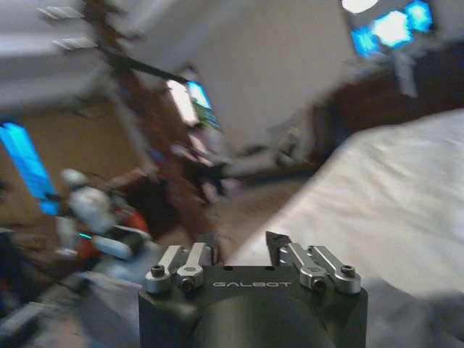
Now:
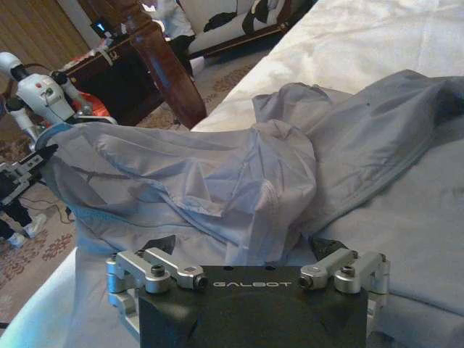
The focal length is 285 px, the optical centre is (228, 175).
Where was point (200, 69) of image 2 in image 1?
[236, 190]
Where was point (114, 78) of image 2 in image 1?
[156, 194]
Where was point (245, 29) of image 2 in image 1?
[276, 162]
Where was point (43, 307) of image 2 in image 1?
out of view
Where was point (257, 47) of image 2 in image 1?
[287, 177]
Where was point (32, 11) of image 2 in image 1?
[104, 134]
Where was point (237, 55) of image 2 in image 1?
[268, 181]
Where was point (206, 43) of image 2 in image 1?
[242, 169]
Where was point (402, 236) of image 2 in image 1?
out of view
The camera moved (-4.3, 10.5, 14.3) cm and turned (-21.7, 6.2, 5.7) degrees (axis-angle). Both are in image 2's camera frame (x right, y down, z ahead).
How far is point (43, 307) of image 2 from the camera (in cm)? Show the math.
In image 1: out of view, so can't triangulate
Estimated depth ≈ 36.2 cm
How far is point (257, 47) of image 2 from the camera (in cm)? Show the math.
In image 1: (287, 177)
Lens distortion: small
With the camera's turn undone = (287, 177) rotated by (21.7, -6.2, -5.7) degrees = (253, 60)
Disparity in y = 60 - 47 = 13 px
Pixels from centre = 60 - 175 = -115 px
Depth = (focal length · move down - pixels from centre · move ahead) / disparity = (285 · 10.5 - (-115) · 14.3) / 13 = (2992.5 - (-1644.5)) / 13 = 4637 / 13 = 356.7 cm
